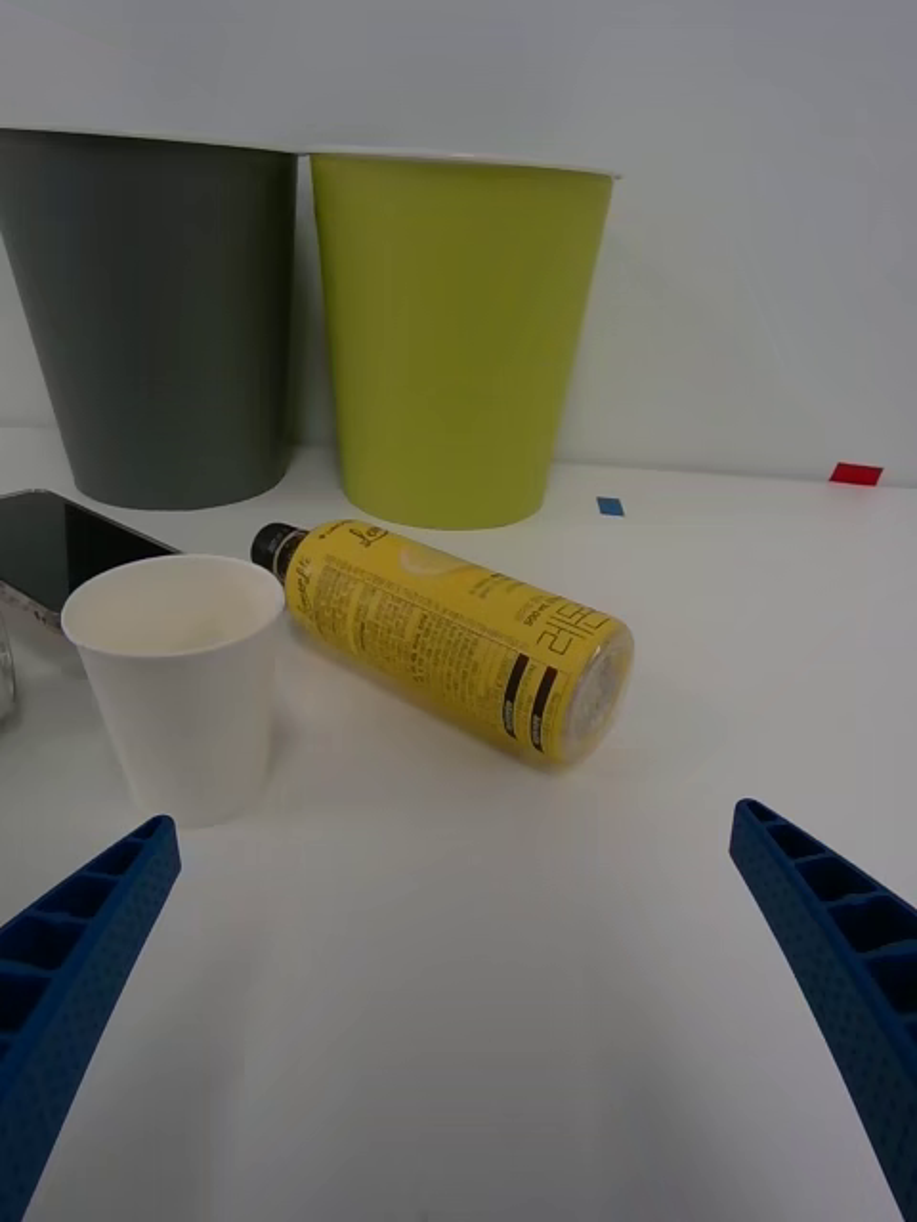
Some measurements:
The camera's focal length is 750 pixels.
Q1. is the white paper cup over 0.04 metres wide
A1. Yes

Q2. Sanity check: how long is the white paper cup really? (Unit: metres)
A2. It measures roughly 0.099 metres.

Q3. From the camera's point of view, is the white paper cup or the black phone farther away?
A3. My answer is the black phone.

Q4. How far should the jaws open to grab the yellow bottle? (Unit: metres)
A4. I'd estimate 0.063 metres.

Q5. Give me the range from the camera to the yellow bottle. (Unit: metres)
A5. I'd estimate 0.295 metres.

